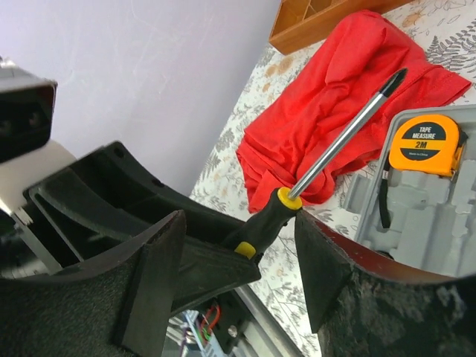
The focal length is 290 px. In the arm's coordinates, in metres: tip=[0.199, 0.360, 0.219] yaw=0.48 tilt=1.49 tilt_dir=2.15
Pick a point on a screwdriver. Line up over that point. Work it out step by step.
Screwdriver: at (256, 234)
Spot straight below the gripper: (256, 224)
Gap right in the image ≈ -0.002 m
Gap up in the image ≈ -0.004 m
Image right, in the arm's axes = (cos(yaw), sin(yaw)) = (cos(0.48), sin(0.48)) = (0.887, 0.462)
Image up, in the arm's axes = (-sin(yaw), cos(yaw)) = (-0.462, 0.887)
Move = gap right * image right + gap up * image up = -0.002 * (0.887, 0.462) + (-0.004) * (-0.462, 0.887) = (0.000, -0.004) m
Target = tip + move = (0.199, 0.360) + (0.000, -0.004) = (0.199, 0.356) m
Distance to move = sqrt(0.000^2 + (-0.004)^2) = 0.004 m
Lined up before moving (within 0.02 m)? 0.004 < 0.02, so yes
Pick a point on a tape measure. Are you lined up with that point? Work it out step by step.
Tape measure: at (428, 143)
Spot straight below the gripper: (256, 224)
Gap right in the image ≈ 0.057 m
Gap up in the image ≈ 0.114 m
Image right, in the arm's axes = (cos(yaw), sin(yaw)) = (cos(0.48), sin(0.48)) = (0.887, 0.462)
Image up, in the arm's axes = (-sin(yaw), cos(yaw)) = (-0.462, 0.887)
Move = gap right * image right + gap up * image up = 0.057 * (0.887, 0.462) + 0.114 * (-0.462, 0.887) = (-0.002, 0.127) m
Target = tip + move = (0.199, 0.360) + (-0.002, 0.127) = (0.197, 0.487) m
Distance to move = sqrt((-0.002)^2 + 0.127^2) = 0.127 m
Lined up (within 0.02 m)? 0.127 >= 0.02, so no
